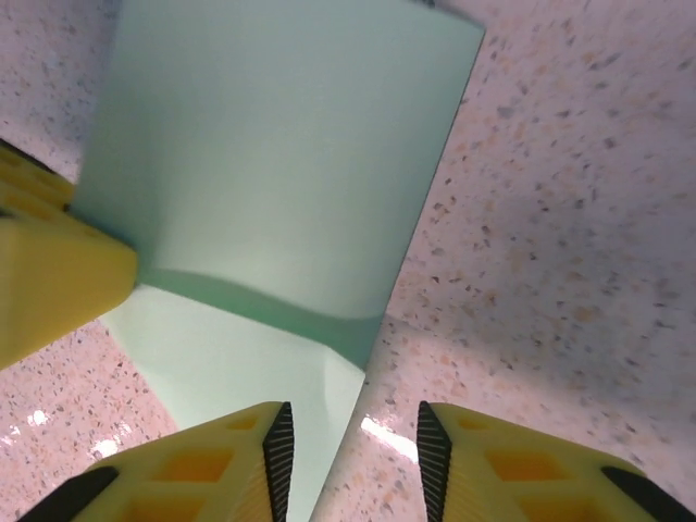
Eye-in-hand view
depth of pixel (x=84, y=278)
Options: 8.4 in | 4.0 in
4.0 in
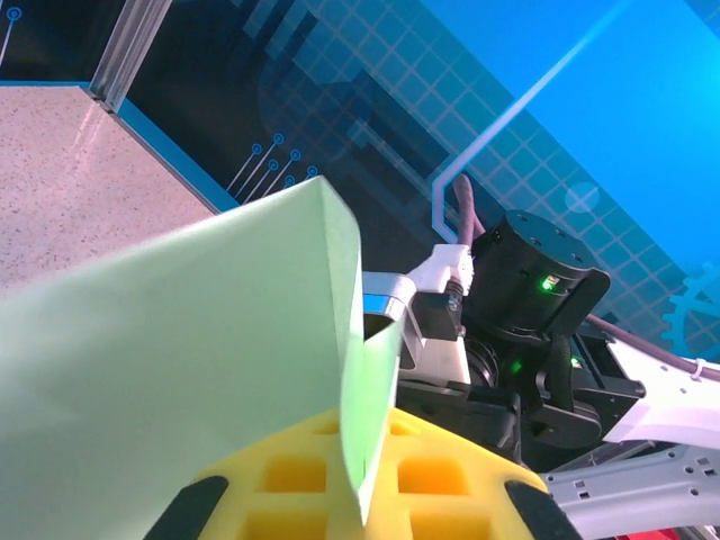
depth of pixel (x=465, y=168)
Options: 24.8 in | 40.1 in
24.8 in
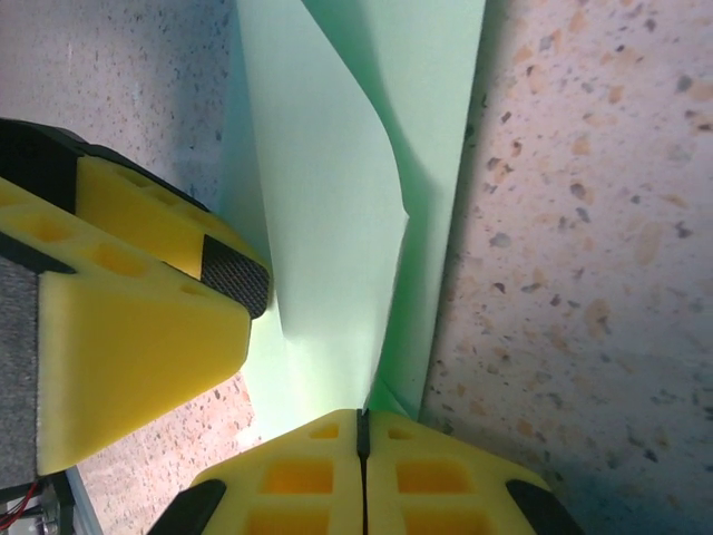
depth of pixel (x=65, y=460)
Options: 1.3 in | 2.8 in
2.8 in
